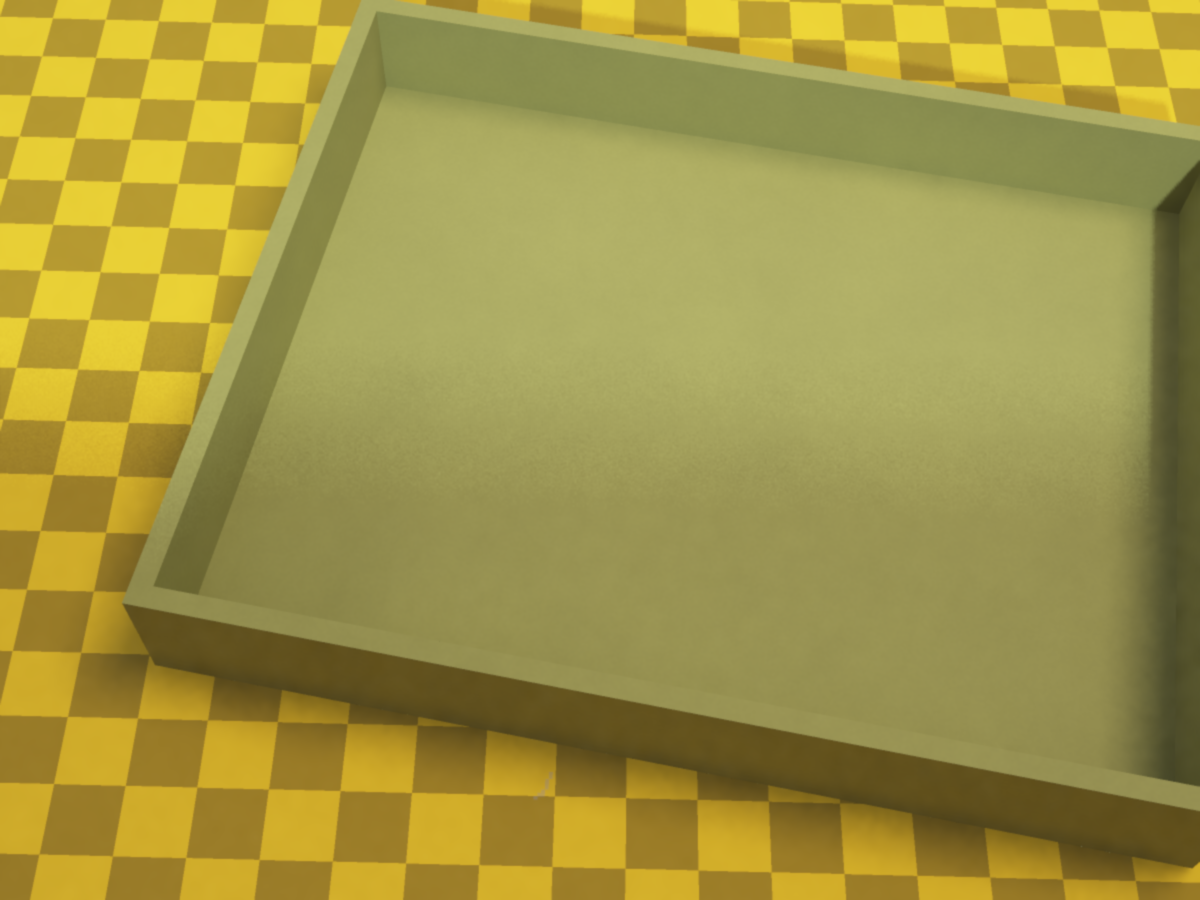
### Looking at this photo, what's the depth of pixel [1067, 393], in centimeters?
32.1 cm.

### Can you tell how far pixel [418, 254] is from the camera, in centimeters?
33.7 cm.

### Which is further into the scene, pixel [222, 6] or pixel [706, 879]?
Pixel [222, 6].

